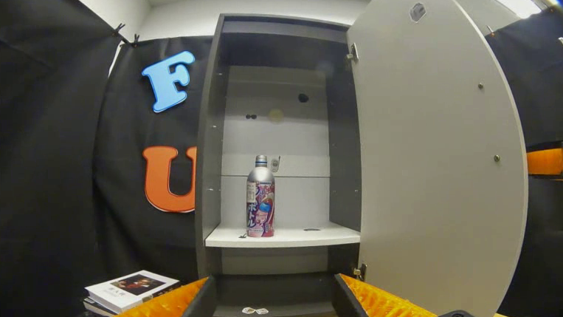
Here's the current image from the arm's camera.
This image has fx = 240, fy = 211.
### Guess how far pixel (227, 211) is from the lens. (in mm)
678

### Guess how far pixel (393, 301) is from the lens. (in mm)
94

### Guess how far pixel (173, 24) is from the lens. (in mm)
1353

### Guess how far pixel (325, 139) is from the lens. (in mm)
777

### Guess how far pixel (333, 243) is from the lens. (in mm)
440

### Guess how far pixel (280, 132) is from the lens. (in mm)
759

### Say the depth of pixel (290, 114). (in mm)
778

